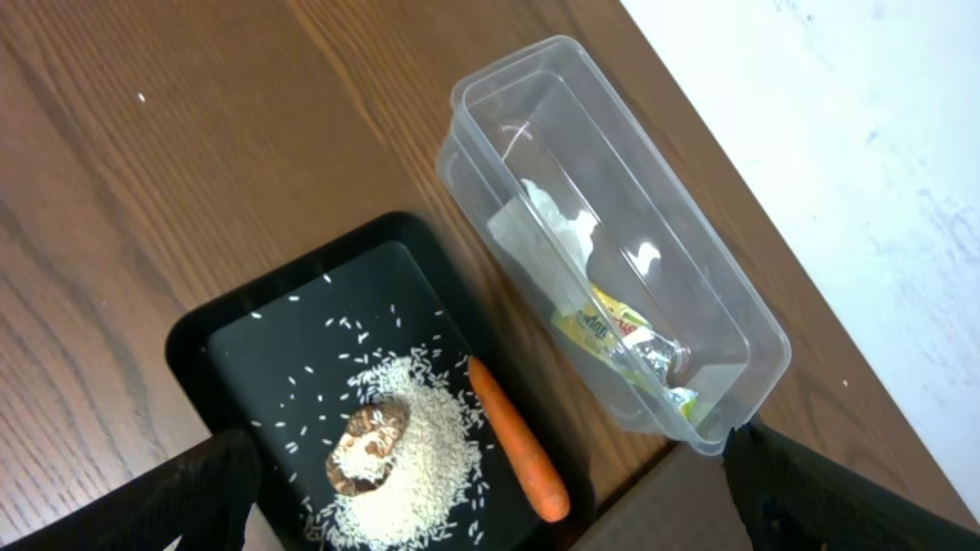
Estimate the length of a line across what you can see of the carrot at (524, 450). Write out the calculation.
Physical size ≈ 12.8 cm
Edges: (481, 363), (559, 519)
Size in the image = sqrt((559 - 481)^2 + (519 - 363)^2) = 174 px
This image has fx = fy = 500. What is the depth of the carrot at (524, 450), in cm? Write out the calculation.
Depth = focal length * physical size / size in the image = 500 * 12.8 / 174 = 36.8 cm
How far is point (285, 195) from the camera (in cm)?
37.9
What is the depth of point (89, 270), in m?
0.320
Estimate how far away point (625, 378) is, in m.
0.365
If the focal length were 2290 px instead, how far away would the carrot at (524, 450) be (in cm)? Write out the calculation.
Depth = focal length * physical size / size in the image = 2290 * 12.8 / 174 = 168.5 cm
